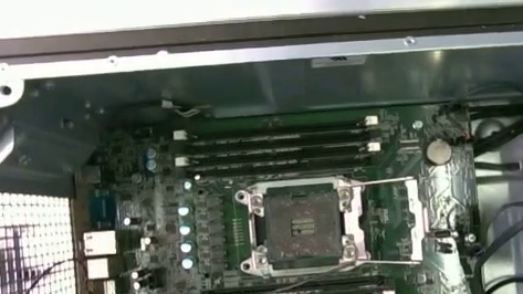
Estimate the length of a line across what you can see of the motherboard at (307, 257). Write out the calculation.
Physical size ≈ 27.5 cm
Opposite edges: (119, 270), (464, 247)
Size in the image = √((464 - 119)² + (270 - 247)²) = 346 px
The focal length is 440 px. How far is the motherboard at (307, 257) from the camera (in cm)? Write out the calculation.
Depth = focal length · physical size / size in the image = 440 · 27.5 / 346 = 35.0 cm
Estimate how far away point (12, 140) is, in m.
0.213
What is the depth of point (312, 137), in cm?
35.1
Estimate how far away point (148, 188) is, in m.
0.347
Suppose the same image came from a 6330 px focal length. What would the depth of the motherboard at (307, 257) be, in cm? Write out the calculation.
Depth = focal length · physical size / size in the image = 6330 · 27.5 / 346 = 503.1 cm
